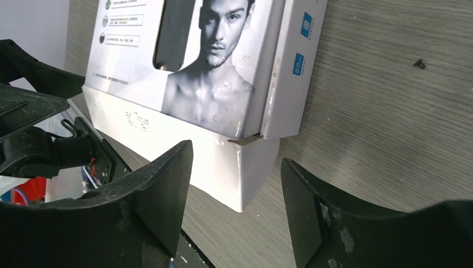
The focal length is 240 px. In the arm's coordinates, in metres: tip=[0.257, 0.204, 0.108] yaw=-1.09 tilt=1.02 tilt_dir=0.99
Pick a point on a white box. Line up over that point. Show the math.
White box: at (273, 55)
Spot straight below the gripper: (248, 159)
Gap right in the image ≈ 0.012 m
Gap up in the image ≈ 0.069 m
Image right, in the arm's axes = (cos(yaw), sin(yaw)) = (cos(-1.09), sin(-1.09)) = (0.462, -0.887)
Image up, in the arm's axes = (-sin(yaw), cos(yaw)) = (0.887, 0.462)
Move = gap right × image right + gap up × image up = 0.012 × (0.462, -0.887) + 0.069 × (0.887, 0.462) = (0.067, 0.021) m
New position = tip + move = (0.257, 0.204) + (0.067, 0.021) = (0.324, 0.225) m
Length of the move = √(0.067² + 0.021²) = 0.070 m
Already lined up (within 0.02 m)? 0.070 ≥ 0.02, so no
